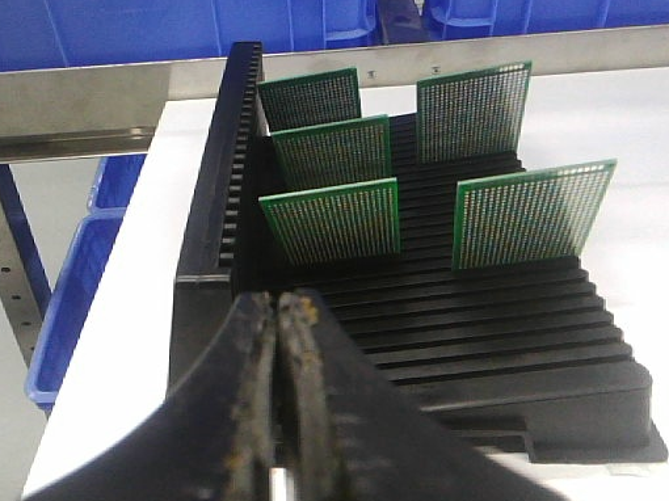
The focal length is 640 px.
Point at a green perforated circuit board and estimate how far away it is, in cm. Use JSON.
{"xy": [522, 217], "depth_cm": 28.4}
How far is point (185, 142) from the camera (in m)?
0.525
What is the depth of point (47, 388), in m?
0.828
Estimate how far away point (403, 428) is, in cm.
7.4
